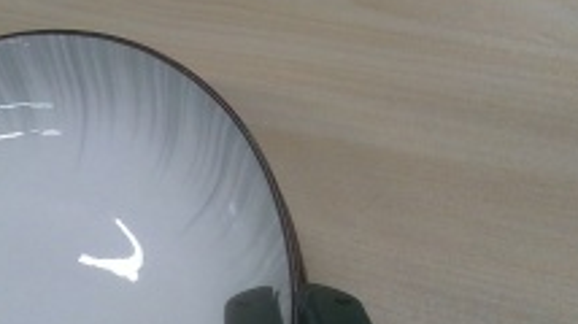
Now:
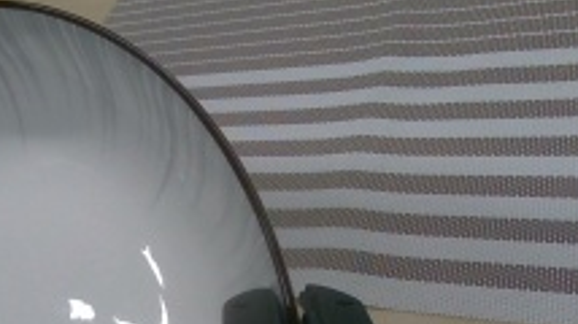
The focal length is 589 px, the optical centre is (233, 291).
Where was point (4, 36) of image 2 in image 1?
out of view
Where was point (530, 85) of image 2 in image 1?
out of view
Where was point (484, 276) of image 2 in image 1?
out of view
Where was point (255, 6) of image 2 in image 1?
out of view
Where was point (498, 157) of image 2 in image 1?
out of view
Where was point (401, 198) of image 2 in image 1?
out of view
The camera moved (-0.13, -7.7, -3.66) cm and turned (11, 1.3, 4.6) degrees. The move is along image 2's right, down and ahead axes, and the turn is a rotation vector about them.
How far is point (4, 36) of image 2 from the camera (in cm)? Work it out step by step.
Same point in image 1: out of view, so can't triangulate
Estimated depth ≈ 14.7 cm
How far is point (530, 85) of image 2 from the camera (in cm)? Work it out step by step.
Same point in image 1: out of view, so can't triangulate
Estimated depth ≈ 27.7 cm
